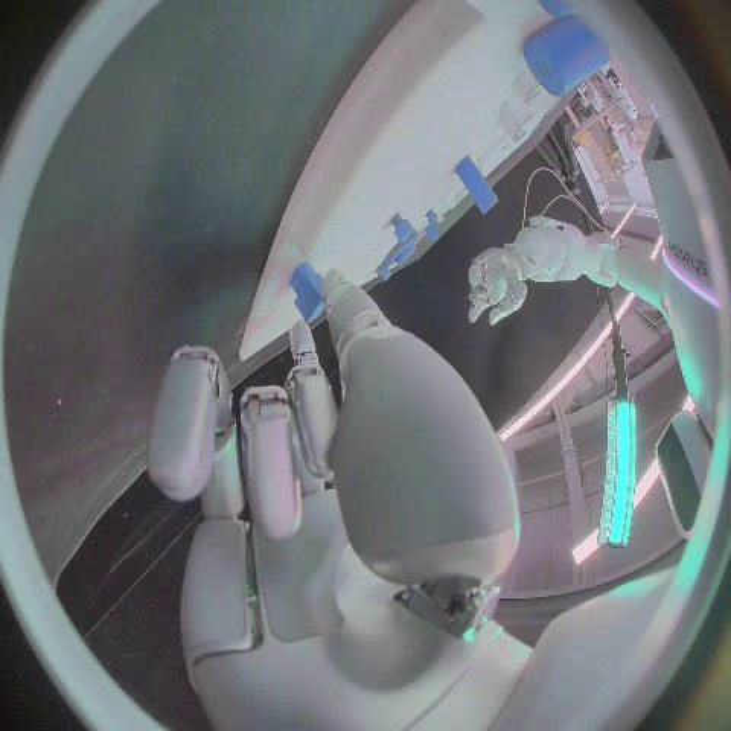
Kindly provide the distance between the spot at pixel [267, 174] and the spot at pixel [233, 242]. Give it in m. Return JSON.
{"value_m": 0.025}

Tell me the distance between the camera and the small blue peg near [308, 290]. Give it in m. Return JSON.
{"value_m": 0.111}

